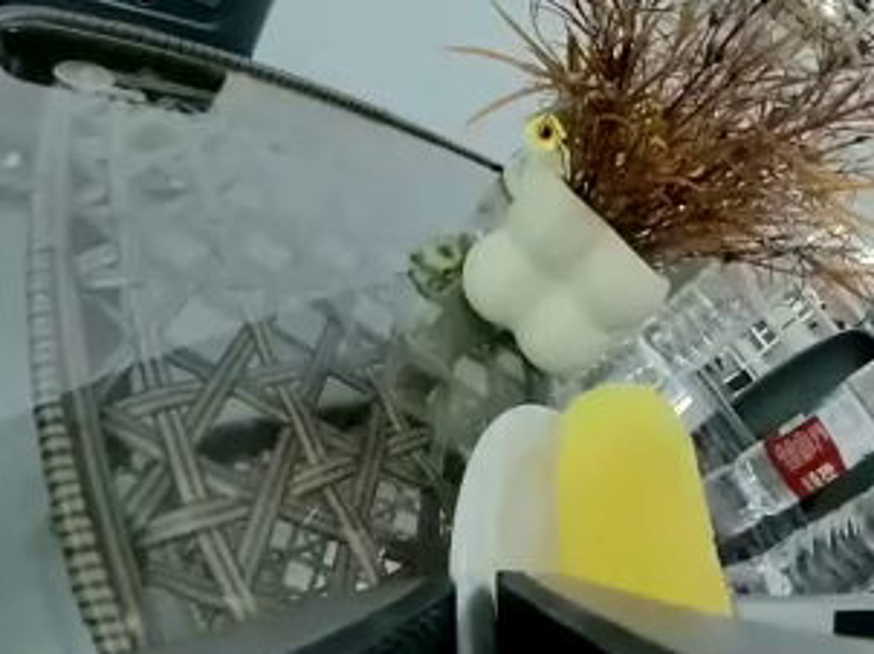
What's the grasp width for the white vase? Report lengths in cm. ~8.5 centimetres
Camera distance of the white vase? Report lengths in cm. ~20.4 centimetres
Estimate the distance from the camera to the plate. Report lengths in cm. ~12.6 centimetres
Estimate the true distance between the plate at (505, 487) and the white vase at (554, 270). Report lengths in cm. ~11.6 centimetres
